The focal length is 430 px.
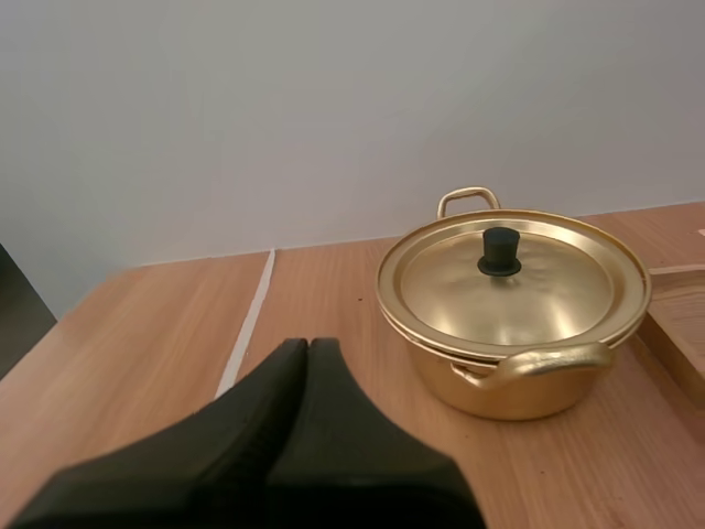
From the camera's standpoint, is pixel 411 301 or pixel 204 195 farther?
pixel 204 195

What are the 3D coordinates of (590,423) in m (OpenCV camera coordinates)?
(0.144, 0.100, 0.264)

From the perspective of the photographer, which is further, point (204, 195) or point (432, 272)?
point (204, 195)

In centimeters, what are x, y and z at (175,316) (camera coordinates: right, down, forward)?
(-18.7, 5.4, 43.2)

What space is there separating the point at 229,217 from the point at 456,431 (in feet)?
1.177

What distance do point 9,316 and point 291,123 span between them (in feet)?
1.643

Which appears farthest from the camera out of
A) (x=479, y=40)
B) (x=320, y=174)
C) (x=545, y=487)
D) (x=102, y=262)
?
(x=102, y=262)

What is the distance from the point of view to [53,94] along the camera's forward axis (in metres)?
0.441

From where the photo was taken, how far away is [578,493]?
0.751ft

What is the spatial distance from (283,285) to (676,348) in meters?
0.339

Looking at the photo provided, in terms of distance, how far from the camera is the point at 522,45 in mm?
400

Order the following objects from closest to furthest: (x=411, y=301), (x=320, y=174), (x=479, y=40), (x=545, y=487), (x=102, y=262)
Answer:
1. (x=545, y=487)
2. (x=411, y=301)
3. (x=479, y=40)
4. (x=320, y=174)
5. (x=102, y=262)

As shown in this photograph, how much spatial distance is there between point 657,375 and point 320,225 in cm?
35.5

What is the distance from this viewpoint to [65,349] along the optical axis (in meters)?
0.410

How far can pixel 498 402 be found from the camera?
25.2 cm

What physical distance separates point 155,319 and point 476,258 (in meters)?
0.324

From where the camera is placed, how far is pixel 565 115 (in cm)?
43.3

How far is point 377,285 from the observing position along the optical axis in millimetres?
300

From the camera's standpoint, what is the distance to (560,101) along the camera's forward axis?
0.426 metres

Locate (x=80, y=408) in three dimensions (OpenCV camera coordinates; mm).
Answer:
(-223, 116, 339)

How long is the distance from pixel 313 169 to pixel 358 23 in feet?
0.495

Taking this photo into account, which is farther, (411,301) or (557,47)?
(557,47)

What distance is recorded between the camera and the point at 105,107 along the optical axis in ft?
1.462
